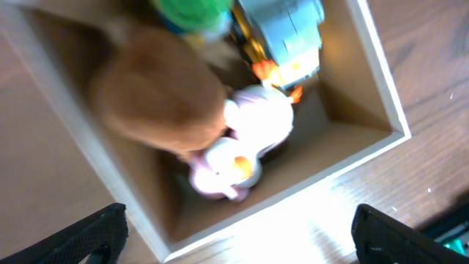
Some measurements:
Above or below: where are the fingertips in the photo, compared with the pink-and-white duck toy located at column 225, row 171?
below
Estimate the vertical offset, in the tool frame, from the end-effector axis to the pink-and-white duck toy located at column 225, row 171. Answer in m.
down by 0.033 m
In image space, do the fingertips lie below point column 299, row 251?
no
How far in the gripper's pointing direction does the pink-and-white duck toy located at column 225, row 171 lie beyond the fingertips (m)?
0.076 m
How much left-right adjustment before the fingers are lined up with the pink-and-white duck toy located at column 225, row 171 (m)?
left by 0.007 m
